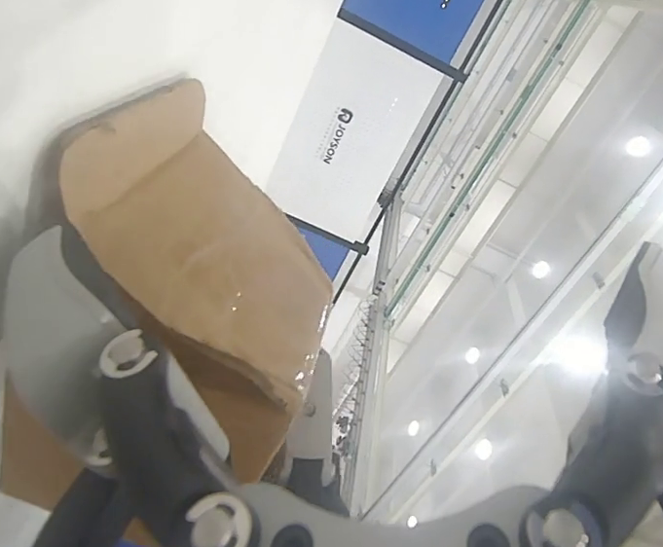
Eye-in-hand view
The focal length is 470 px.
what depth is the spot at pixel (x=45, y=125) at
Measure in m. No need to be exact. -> 0.10 metres
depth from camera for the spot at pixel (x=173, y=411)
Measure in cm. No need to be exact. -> 9 centimetres
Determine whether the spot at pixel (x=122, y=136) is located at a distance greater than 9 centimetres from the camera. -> yes
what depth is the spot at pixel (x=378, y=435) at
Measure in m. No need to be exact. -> 6.51 metres
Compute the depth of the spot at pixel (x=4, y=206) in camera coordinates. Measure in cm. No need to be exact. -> 10 centimetres
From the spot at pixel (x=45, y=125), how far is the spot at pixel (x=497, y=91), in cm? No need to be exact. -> 543 centimetres
